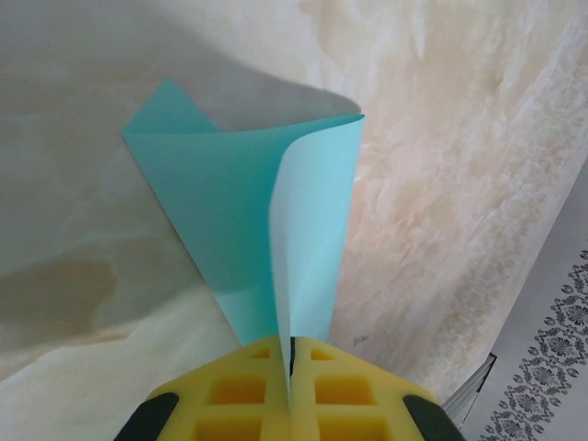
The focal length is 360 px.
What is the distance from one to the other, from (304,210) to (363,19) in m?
0.060

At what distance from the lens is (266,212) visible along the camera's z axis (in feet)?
0.355

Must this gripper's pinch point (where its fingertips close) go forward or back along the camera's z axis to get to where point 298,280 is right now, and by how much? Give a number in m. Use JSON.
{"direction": "forward", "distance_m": 0.038}

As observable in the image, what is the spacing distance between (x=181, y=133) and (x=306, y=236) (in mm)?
58

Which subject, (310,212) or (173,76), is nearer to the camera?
(173,76)

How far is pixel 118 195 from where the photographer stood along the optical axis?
3.11 inches

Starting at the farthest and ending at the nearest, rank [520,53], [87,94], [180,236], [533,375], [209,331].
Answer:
[533,375] > [520,53] > [209,331] > [180,236] > [87,94]

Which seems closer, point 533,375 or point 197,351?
point 197,351

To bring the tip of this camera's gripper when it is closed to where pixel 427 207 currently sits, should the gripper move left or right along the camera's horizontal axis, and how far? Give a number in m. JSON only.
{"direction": "right", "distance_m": 0.073}

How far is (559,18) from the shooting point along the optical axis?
21.0 centimetres

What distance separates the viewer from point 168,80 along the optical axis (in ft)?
0.251

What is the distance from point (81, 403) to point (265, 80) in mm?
97

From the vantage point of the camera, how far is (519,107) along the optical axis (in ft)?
0.737

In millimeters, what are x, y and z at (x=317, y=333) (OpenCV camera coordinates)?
(13, 49, 162)

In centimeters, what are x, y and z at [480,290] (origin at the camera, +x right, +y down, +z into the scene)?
(19.0, 6.6, 35.3)

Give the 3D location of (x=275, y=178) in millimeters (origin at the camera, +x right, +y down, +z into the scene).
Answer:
(-4, -13, 104)

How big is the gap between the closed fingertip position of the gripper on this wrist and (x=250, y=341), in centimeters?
3.9

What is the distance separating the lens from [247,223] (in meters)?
0.105

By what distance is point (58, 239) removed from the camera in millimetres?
74

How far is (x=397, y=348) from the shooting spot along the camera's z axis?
24.9 cm

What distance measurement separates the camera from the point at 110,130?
73 mm

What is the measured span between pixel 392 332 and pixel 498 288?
0.248 meters

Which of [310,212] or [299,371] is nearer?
[299,371]

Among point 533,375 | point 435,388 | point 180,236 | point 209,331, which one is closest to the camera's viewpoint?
point 180,236

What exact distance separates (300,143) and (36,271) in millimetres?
72

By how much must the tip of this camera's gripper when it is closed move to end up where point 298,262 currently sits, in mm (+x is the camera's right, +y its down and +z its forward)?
(3, -21, 34)

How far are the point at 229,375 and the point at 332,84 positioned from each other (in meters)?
0.085
